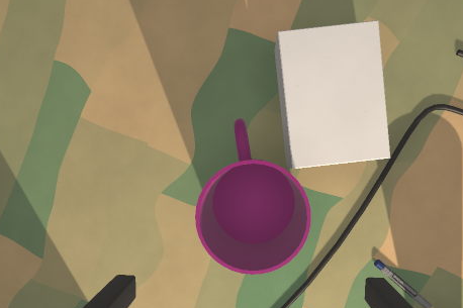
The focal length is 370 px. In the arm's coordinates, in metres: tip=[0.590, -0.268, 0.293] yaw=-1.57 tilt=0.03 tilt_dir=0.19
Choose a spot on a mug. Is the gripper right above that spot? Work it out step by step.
Mug: pixel (252, 213)
Spot straight below the gripper: (253, 205)
Error right in the image: about -0.001 m
Error up in the image: about -0.008 m
Image right, in the arm's axes = (cos(yaw), sin(yaw)) = (cos(-1.57), sin(-1.57)) = (0.001, -1.000)
Image up, in the arm's axes = (-sin(yaw), cos(yaw)) = (1.000, 0.001)
Move = error right * image right + error up * image up = -0.001 * (0.001, -1.000) + (-0.008) * (1.000, 0.001) = (-0.008, 0.001) m
Goal = tip + move = (0.590, -0.268) + (-0.008, 0.001) = (0.582, -0.267) m
Distance to move = sqrt((-0.008)^2 + 0.001^2) = 0.008 m
Lined up (within 0.02 m)? 0.008 < 0.02, so yes
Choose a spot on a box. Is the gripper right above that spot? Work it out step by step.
Box: pixel (332, 94)
Spot straight below the gripper: (253, 205)
Error right in the image: about 0.066 m
Error up in the image: about 0.104 m
Image right, in the arm's axes = (cos(yaw), sin(yaw)) = (cos(-1.57), sin(-1.57)) = (0.001, -1.000)
Image up, in the arm's axes = (-sin(yaw), cos(yaw)) = (1.000, 0.001)
Move = error right * image right + error up * image up = 0.066 * (0.001, -1.000) + 0.104 * (1.000, 0.001) = (0.104, -0.066) m
Goal = tip + move = (0.590, -0.268) + (0.104, -0.066) = (0.694, -0.334) m
Distance to move = sqrt(0.104^2 + (-0.066)^2) = 0.123 m
Lined up (within 0.02 m)? 0.123 >= 0.02, so no
